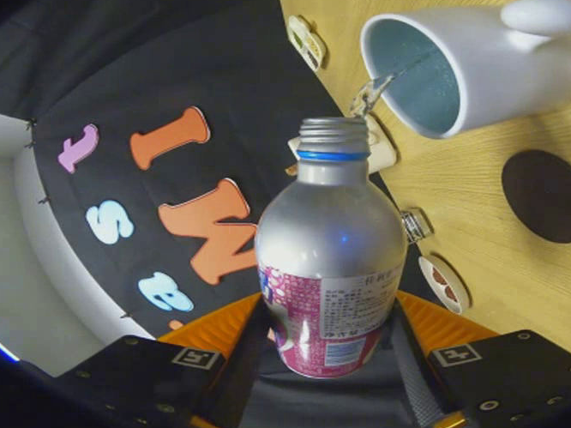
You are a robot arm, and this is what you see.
Approaching the white cup to sweep it over to the silver bottle @ (332,236): come at it from the right or left, in camera terms?

Right.

From the camera's view, which side of the silver bottle @ (332,236) should I push, left or right, to slide it away from the white cup?

Right.

Reading the picture upward from its lower edge, which comes last, the white cup or the silver bottle @ (332,236)?

The white cup.

